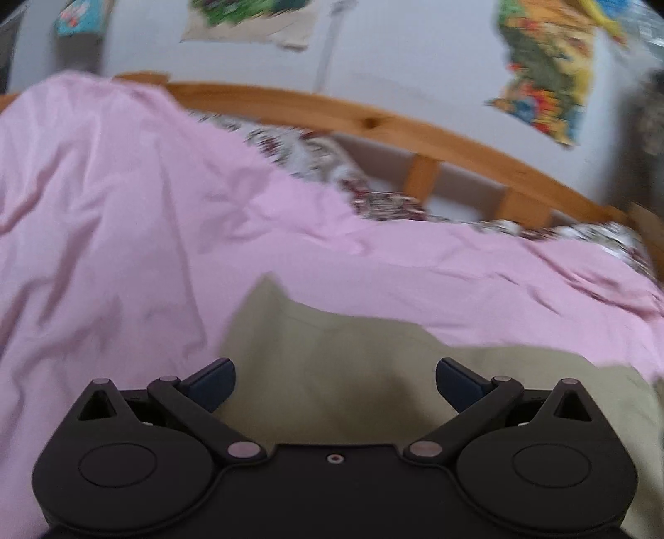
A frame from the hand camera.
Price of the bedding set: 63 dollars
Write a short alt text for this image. A black gripper in front of a bed with pink and khaki fabric and a wooden headboard.
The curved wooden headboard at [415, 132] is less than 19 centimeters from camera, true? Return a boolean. False
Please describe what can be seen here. A black gripper faces a bed covered in pink and olive-beige fabric, with patterned fabric by a curved wooden headboard and colourful pictures on the pale wall behind.
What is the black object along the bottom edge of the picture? It is the robot's or hand-held tool's two-fingered gripper.
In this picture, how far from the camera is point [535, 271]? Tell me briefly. 38.9 centimeters, roughly.
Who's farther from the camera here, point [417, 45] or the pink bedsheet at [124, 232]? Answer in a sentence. It's point [417, 45].
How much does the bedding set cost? The bedding set costs 63 dollars.
